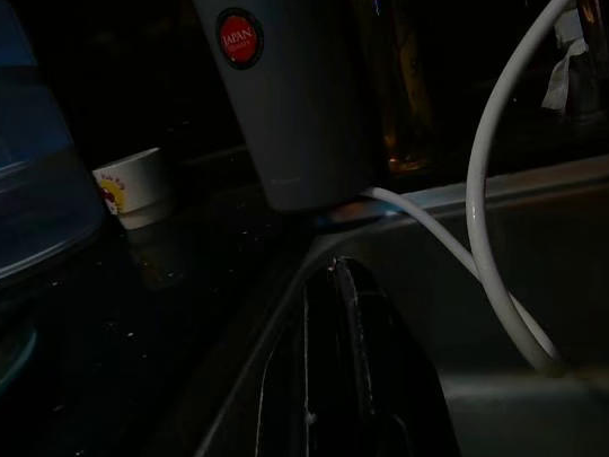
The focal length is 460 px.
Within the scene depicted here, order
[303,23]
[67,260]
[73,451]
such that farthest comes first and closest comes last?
[67,260] > [303,23] > [73,451]

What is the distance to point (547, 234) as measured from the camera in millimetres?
380

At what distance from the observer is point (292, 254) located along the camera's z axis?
0.391m

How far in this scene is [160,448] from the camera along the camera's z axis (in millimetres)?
206

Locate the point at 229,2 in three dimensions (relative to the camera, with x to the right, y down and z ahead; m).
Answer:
(-0.060, -0.181, 0.355)

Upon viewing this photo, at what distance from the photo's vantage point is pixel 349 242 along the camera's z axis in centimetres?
41.7

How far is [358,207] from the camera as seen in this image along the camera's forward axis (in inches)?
17.04

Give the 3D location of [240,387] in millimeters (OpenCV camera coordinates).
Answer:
(-37, 91, 263)

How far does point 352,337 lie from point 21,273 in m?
0.527

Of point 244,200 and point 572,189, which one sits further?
point 244,200

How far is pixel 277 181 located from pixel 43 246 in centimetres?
29.6

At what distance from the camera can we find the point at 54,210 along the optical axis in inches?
20.74

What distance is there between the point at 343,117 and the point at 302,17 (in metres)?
0.088

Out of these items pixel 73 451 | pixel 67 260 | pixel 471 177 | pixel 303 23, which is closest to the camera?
pixel 73 451

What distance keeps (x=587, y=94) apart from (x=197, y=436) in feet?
1.288

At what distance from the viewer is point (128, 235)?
539mm

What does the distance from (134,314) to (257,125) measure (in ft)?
0.614

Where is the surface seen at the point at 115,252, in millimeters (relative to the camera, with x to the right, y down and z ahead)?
(-202, 25, 484)

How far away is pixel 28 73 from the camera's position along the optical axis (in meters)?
0.513

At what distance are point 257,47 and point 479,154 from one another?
20.1 cm

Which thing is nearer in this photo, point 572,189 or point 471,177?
point 471,177

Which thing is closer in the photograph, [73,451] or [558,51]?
[73,451]

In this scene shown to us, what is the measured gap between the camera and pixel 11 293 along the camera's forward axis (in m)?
0.465
